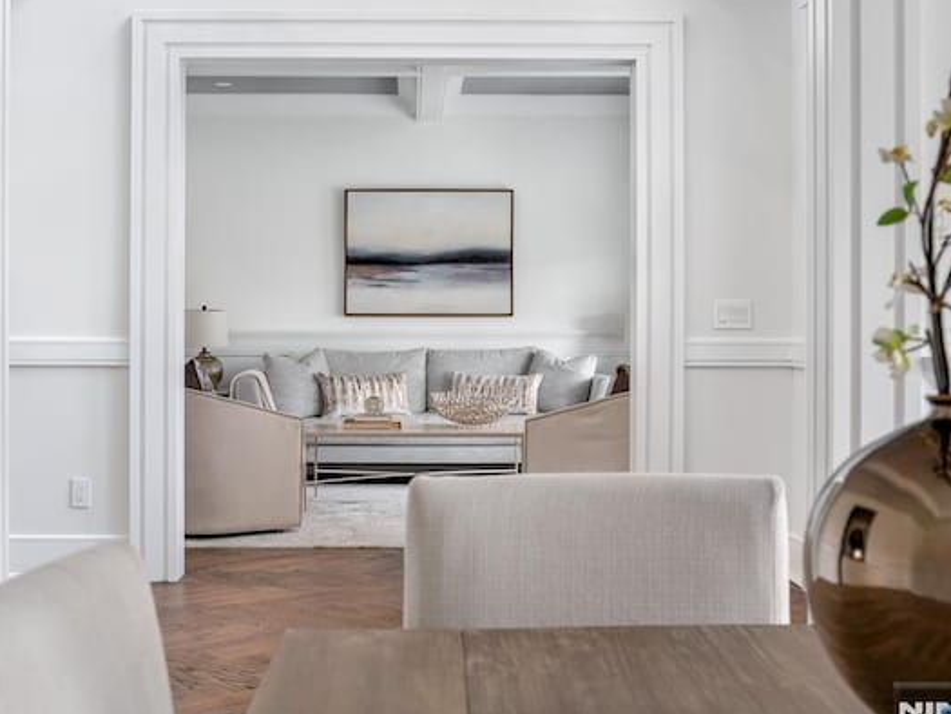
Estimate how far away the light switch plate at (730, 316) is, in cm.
427.0
